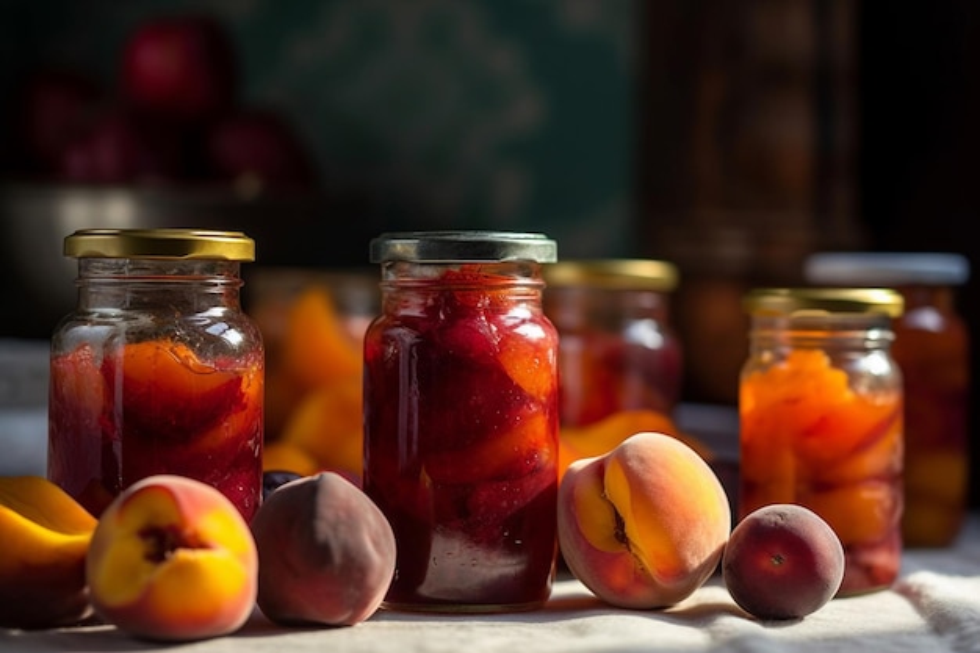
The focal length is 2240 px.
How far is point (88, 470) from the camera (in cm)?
87.2
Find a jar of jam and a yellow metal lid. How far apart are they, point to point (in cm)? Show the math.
Jar of jam: pixel (464, 420), depth ~ 87.1 cm
Yellow metal lid: pixel (160, 245), depth ~ 86.1 cm
Offset across the image ~ 13.5 cm
Depth offset = 87.1 - 86.1 = 1.0 cm
Distance = sqrt(offset across the image**2 + depth offset**2) = sqrt(13.5**2 + 1.0**2) = 13.5 cm
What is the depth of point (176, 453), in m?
0.865
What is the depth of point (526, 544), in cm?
88.8
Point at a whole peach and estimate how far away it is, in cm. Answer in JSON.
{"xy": [642, 522], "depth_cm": 87.0}
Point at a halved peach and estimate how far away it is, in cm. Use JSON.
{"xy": [172, 561], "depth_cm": 79.8}
